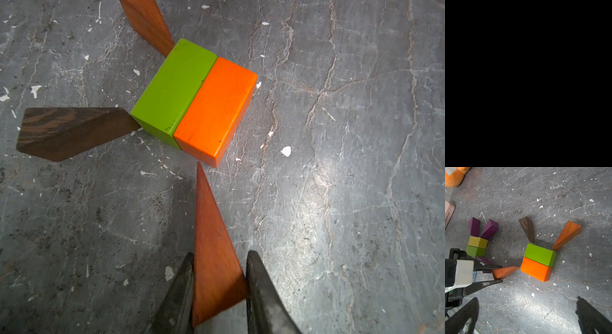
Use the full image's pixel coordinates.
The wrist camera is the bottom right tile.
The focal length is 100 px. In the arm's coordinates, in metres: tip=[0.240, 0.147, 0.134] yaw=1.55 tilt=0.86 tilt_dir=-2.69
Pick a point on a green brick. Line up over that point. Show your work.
Green brick: at (475, 250)
Where the gripper would land: (558, 289)
Error right in the picture ≈ -0.242 m
Error up in the picture ≈ 0.092 m
Picture right, in the arm's axes = (cos(yaw), sin(yaw)) = (cos(1.55), sin(1.55)) = (0.021, 1.000)
Picture up, in the arm's axes = (-sin(yaw), cos(yaw)) = (-1.000, 0.021)
Move = error right * picture right + error up * picture up = -0.242 * (0.021, 1.000) + 0.092 * (-1.000, 0.021) = (-0.097, -0.240) m
New position = tip + move = (0.240, 0.147) + (-0.097, -0.240) = (0.143, -0.093) m
Distance to move = sqrt((-0.097)^2 + (-0.240)^2) = 0.259 m
Lined up before the move (within 0.02 m)? 0.259 >= 0.02, so no
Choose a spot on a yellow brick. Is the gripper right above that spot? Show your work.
Yellow brick: at (478, 242)
Where the gripper would land: (558, 289)
Error right in the picture ≈ -0.232 m
Error up in the picture ≈ 0.116 m
Picture right, in the arm's axes = (cos(yaw), sin(yaw)) = (cos(1.55), sin(1.55)) = (0.021, 1.000)
Picture up, in the arm's axes = (-sin(yaw), cos(yaw)) = (-1.000, 0.021)
Move = error right * picture right + error up * picture up = -0.232 * (0.021, 1.000) + 0.116 * (-1.000, 0.021) = (-0.121, -0.230) m
New position = tip + move = (0.240, 0.147) + (-0.121, -0.230) = (0.119, -0.083) m
Distance to move = sqrt((-0.121)^2 + (-0.230)^2) = 0.260 m
Lined up (within 0.02 m)? 0.260 >= 0.02, so no
